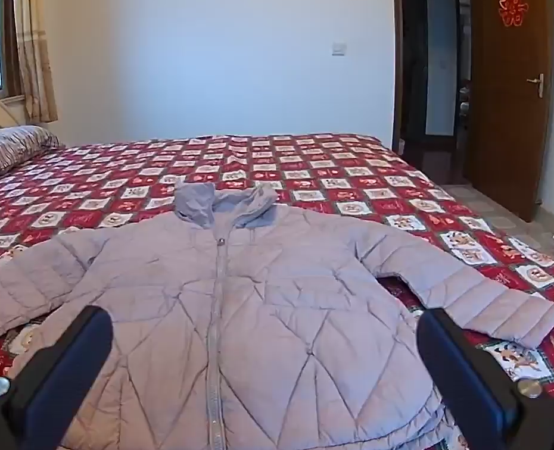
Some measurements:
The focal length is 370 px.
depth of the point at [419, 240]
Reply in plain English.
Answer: 23.4 inches, roughly.
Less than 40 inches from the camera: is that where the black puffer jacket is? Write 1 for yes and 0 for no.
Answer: I'd need a view that shows the black puffer jacket, and this one doesn't.
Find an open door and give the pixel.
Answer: [511, 67]
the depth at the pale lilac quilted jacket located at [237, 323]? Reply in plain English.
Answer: About 15.6 inches.
